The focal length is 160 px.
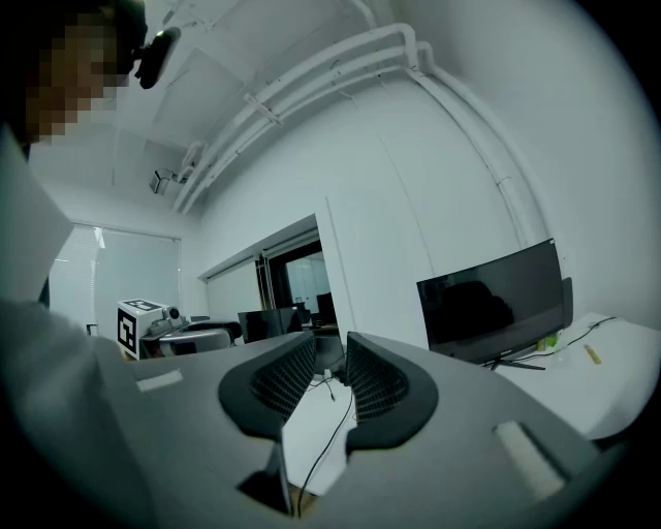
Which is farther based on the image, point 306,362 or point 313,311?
point 313,311

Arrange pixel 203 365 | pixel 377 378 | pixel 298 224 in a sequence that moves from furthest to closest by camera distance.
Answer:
pixel 298 224
pixel 377 378
pixel 203 365

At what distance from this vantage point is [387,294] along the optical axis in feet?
2.61

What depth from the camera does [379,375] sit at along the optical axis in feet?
0.24

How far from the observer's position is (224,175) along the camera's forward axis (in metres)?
1.85

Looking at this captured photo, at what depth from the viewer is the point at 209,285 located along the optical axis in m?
1.99

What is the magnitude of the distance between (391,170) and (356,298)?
788 mm

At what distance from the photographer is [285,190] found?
1.20 meters

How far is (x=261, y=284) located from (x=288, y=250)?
45.5cm

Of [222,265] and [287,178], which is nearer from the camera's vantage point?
[287,178]

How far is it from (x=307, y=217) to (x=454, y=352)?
3.619 ft

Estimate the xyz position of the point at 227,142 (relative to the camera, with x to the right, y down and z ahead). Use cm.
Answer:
(-124.4, -144.9, 141.2)

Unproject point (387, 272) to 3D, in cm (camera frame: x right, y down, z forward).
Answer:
(30.7, 5.7, 80.8)

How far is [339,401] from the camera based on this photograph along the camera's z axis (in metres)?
0.56

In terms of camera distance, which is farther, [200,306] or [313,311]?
[200,306]

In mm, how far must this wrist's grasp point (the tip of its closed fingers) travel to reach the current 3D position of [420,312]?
797

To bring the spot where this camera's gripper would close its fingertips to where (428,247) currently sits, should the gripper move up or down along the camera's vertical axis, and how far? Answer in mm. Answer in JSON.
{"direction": "up", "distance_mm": 126}

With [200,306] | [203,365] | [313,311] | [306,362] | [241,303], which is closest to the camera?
[203,365]

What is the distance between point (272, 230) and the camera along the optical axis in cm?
121.8

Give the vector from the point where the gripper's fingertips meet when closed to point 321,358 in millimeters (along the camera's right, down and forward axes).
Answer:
(-44, 502, 710)

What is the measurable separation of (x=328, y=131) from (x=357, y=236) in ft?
3.12

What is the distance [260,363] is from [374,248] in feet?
2.76

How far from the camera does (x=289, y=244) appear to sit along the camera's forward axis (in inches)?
52.91

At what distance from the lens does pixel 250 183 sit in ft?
4.83

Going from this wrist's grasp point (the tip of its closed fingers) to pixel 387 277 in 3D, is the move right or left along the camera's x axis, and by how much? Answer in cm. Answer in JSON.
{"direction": "right", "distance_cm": 31.3}

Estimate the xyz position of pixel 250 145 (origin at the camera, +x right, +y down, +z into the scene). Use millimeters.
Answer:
(-1046, -1522, 1631)

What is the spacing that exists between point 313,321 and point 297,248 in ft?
2.07
